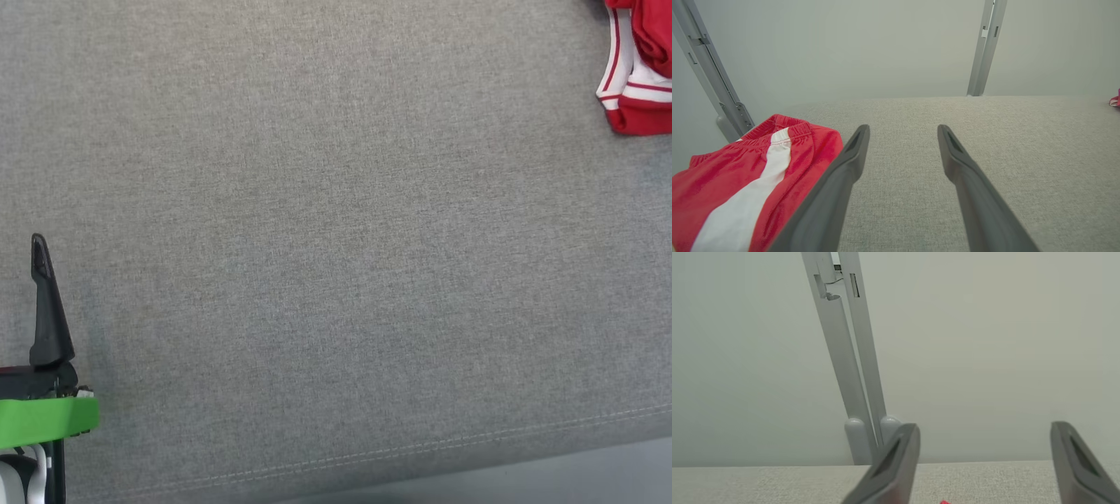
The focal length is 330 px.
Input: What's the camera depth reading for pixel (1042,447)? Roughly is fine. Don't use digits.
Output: Twenty-five inches
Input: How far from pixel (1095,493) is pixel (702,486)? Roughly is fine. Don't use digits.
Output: Sixteen inches
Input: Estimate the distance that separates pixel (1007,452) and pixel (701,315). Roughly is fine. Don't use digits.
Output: Twenty-three inches
